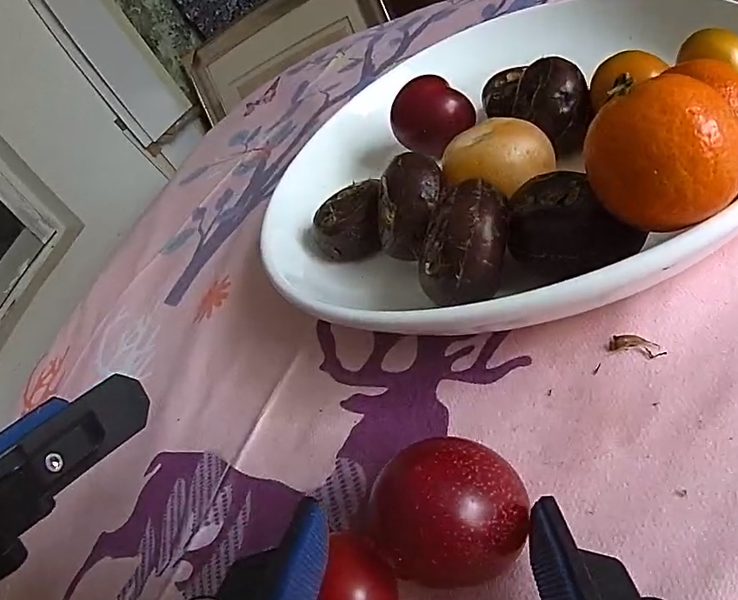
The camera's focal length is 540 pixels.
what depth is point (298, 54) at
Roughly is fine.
124 centimetres
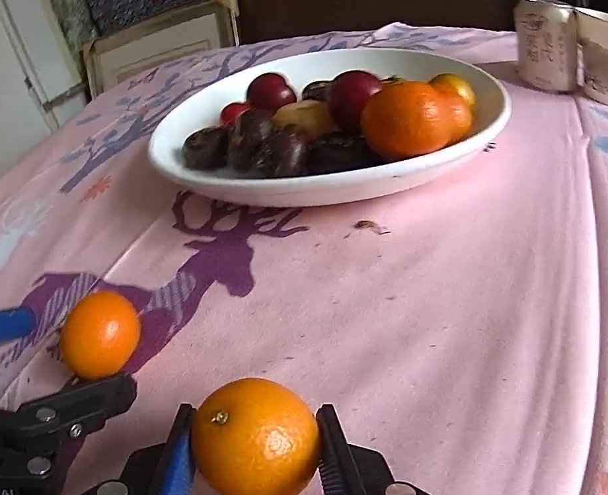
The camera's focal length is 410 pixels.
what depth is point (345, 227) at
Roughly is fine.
21 centimetres
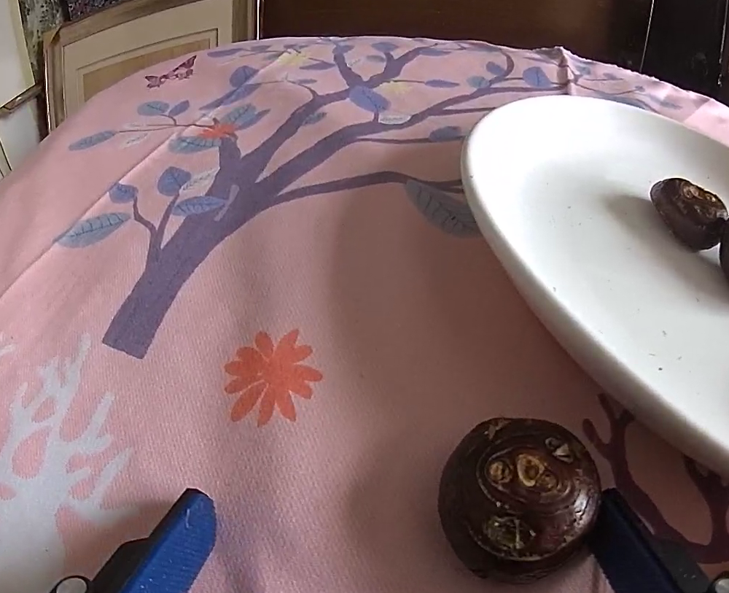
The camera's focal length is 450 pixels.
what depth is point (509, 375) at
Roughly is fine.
13 centimetres
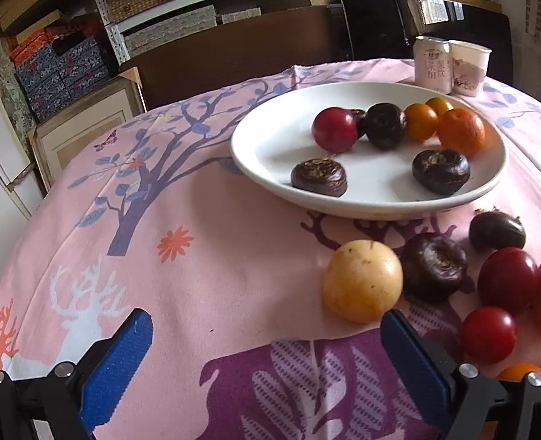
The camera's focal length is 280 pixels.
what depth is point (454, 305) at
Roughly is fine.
12 centimetres
